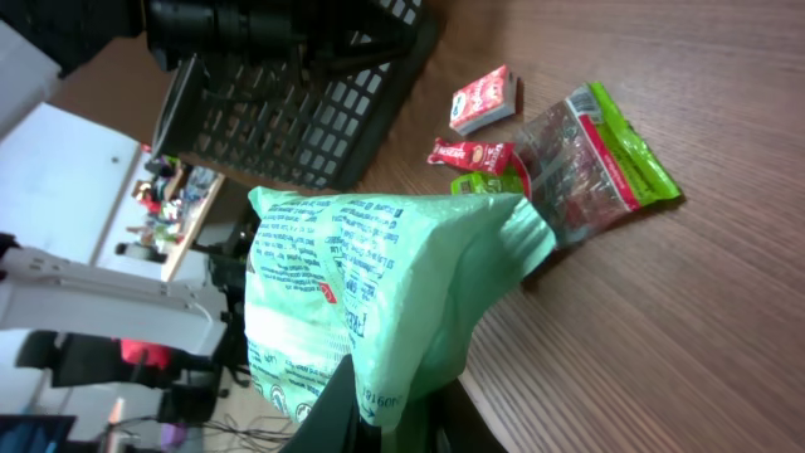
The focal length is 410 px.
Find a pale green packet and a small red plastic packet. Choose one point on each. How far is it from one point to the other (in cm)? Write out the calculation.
Pale green packet: at (381, 269), depth: about 7.5 cm
Small red plastic packet: at (473, 156), depth: about 43.5 cm
Gap in the image plane: about 11.6 cm
Depth gap = 43.5 - 7.5 = 36.0 cm
Straight-line distance = sqrt(gap in the image plane^2 + depth gap^2) = sqrt(11.6^2 + 36.0^2) = 37.8 cm
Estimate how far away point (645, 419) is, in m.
0.262
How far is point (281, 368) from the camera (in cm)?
12.0
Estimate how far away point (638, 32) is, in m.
0.353
